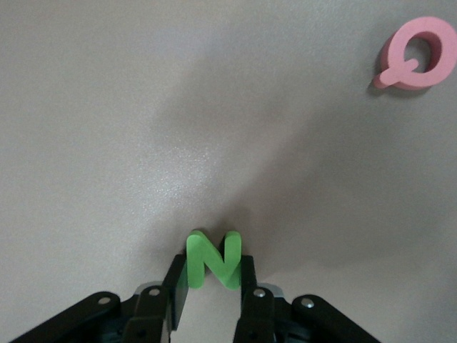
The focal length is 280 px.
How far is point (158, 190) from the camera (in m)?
0.155
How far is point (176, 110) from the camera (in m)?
0.149
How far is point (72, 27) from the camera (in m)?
0.145
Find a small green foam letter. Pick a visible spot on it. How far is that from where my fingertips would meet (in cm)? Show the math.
Where the fingertips would meet: at (213, 279), depth ~ 16.4 cm
Small green foam letter: at (202, 253), depth ~ 15.0 cm
Ahead = object depth - fingertip depth = 15.0 - 16.4 = -1.4 cm
Right of the fingertips ~ -0.5 cm
Down from the fingertips ~ -2.0 cm
Distance = sqrt(ahead**2 + right**2 + down**2) = sqrt((-1.4)**2 + (-0.5)**2 + (-2.0)**2) = 2.5 cm
